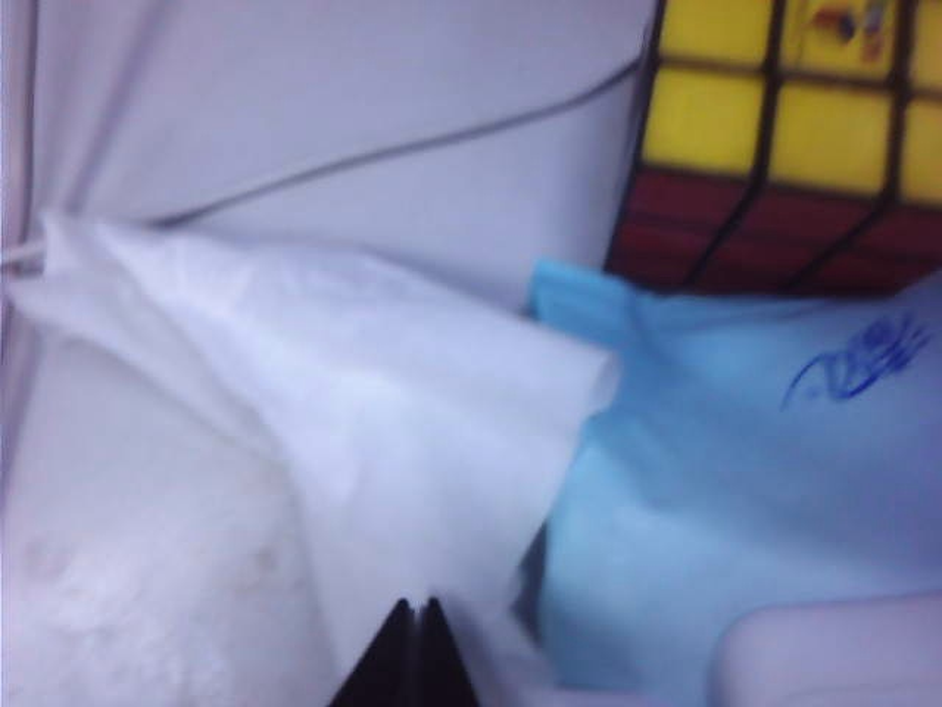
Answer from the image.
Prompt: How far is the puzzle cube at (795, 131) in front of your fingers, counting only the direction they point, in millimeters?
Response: 44 mm.

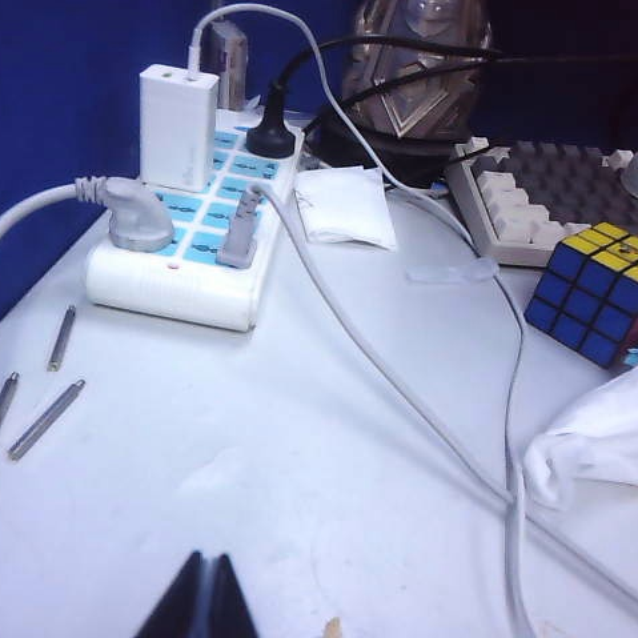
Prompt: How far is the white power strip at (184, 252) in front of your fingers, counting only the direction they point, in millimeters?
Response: 245 mm.

